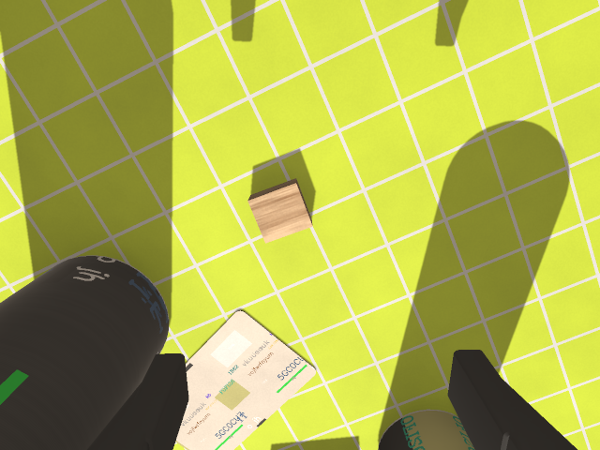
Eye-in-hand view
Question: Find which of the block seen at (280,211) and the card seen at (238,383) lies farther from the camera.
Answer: card

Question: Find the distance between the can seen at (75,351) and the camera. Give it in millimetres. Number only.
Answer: 136

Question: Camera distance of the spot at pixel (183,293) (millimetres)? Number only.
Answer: 204

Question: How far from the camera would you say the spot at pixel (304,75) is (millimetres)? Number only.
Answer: 175

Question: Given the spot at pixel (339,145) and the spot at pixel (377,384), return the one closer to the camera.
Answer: spot at pixel (339,145)

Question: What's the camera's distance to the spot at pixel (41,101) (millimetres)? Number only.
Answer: 178

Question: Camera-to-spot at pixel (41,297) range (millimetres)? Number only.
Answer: 151

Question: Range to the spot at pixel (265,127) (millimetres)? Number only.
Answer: 181

